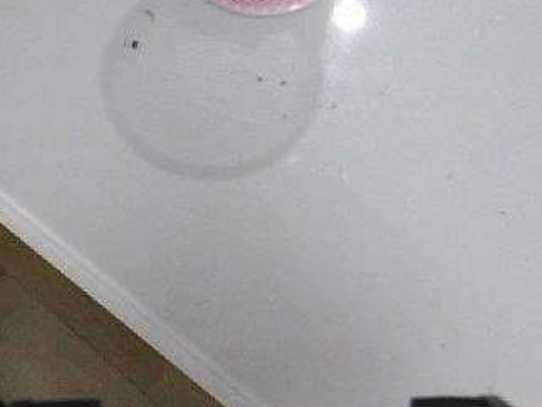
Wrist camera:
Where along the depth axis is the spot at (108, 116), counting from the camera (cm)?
34.3 centimetres.
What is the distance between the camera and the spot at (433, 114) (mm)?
351 millimetres.
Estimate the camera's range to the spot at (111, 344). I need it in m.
1.081 metres.
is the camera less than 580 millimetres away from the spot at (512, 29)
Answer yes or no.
Yes.
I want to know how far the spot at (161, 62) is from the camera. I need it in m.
0.352 metres.
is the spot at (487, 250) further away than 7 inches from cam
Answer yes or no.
Yes.
